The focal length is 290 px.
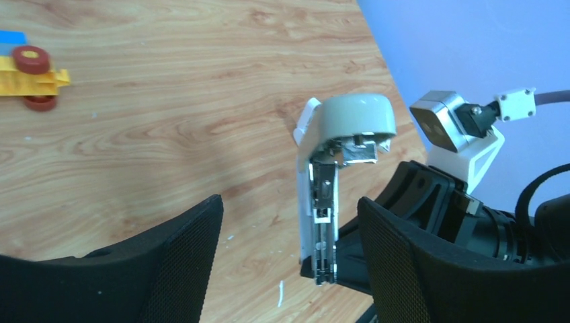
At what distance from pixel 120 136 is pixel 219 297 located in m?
0.227

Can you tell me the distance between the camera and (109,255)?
0.236ft

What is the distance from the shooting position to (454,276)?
0.200ft

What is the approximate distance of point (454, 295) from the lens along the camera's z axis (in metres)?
0.061

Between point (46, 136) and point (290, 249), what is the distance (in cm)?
32.7

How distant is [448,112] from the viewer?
0.201m

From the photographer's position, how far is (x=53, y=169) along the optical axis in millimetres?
297

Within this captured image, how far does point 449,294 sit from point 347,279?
0.561ft

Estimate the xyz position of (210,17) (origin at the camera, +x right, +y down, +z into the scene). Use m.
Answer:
(-0.130, -0.240, 0.472)

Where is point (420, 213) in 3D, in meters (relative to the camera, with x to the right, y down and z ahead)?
(0.092, 0.035, 0.204)

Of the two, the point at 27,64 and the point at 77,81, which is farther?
the point at 77,81

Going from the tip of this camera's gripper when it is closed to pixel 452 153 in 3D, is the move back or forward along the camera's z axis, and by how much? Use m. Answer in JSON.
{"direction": "forward", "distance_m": 0.066}

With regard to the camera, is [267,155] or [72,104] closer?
[72,104]

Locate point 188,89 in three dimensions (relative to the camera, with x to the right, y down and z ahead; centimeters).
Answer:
(-14.5, -10.6, 41.2)

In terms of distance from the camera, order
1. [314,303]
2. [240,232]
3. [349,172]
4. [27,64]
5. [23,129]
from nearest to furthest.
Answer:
[27,64] → [23,129] → [240,232] → [314,303] → [349,172]

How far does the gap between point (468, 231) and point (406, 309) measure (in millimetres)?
138

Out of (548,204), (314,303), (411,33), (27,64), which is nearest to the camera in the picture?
(548,204)

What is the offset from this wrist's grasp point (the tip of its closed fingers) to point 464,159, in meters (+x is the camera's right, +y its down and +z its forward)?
(0.124, -0.022, 0.055)

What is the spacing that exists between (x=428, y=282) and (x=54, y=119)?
15.05 inches

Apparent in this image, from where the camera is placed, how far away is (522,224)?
215 millimetres

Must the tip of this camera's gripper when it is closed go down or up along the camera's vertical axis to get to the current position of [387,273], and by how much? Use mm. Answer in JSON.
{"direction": "down", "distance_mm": 20}

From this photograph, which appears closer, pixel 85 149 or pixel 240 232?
pixel 85 149

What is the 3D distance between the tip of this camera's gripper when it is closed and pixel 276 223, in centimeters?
29.2

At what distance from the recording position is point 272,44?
21.23 inches

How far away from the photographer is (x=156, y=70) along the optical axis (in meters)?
0.392

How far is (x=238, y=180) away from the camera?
0.417 metres

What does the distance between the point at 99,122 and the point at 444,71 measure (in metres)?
0.738
